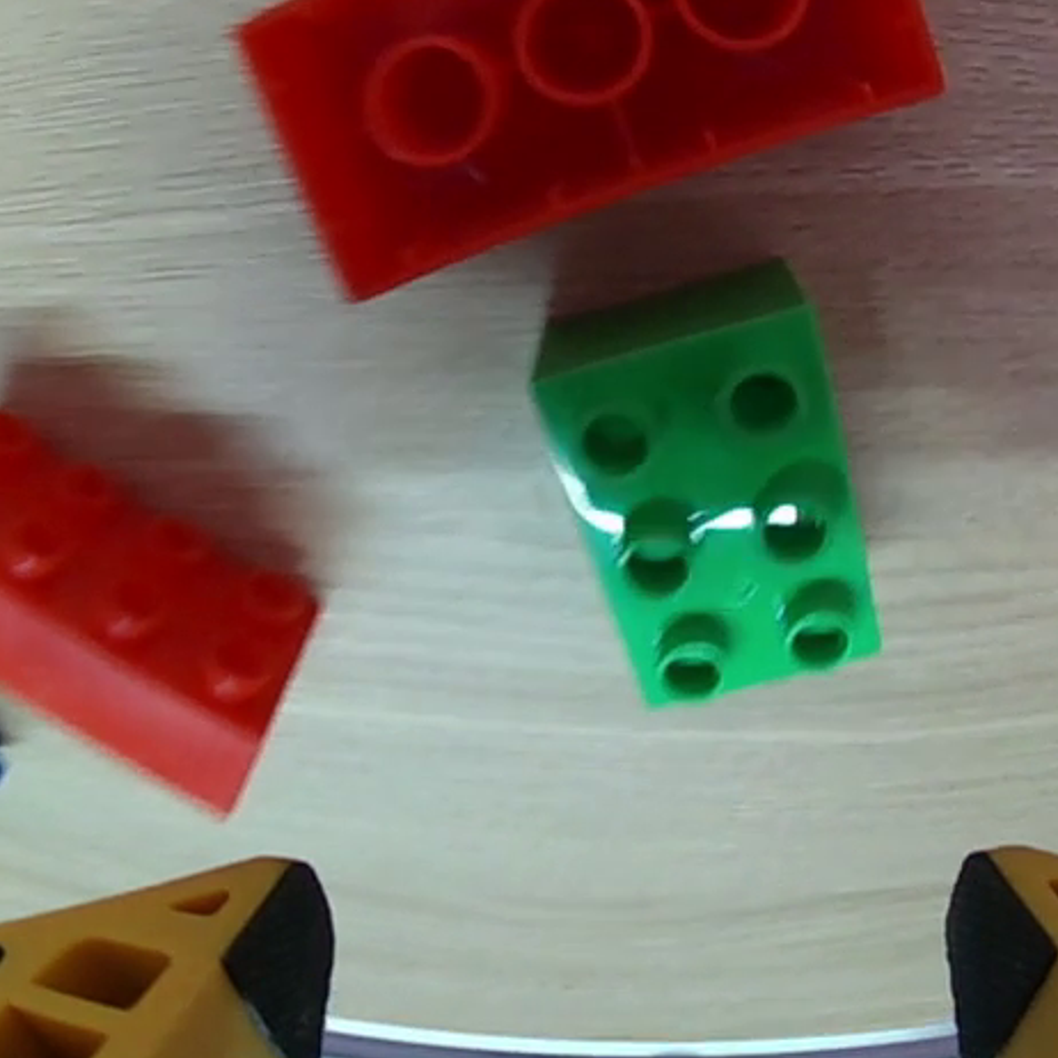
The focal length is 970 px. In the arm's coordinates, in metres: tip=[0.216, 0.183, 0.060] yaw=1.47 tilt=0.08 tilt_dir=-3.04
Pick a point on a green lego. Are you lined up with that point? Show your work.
Green lego: pixel (708, 504)
Where the gripper would land: (649, 731)
Gap right in the image: about 0.007 m
Gap up in the image: about 0.033 m
Image right, in the arm's axes = (cos(yaw), sin(yaw)) = (cos(1.47), sin(1.47)) = (0.101, 0.995)
Image up, in the arm's axes = (-sin(yaw), cos(yaw)) = (-0.995, 0.101)
Move = gap right * image right + gap up * image up = 0.007 * (0.101, 0.995) + 0.033 * (-0.995, 0.101) = (-0.032, 0.010) m
Target = tip + move = (0.216, 0.183) + (-0.032, 0.010) = (0.184, 0.193) m
Distance to move = sqrt((-0.032)^2 + 0.010^2) = 0.034 m
Lined up (within 0.02 m)? 0.034 >= 0.02, so no
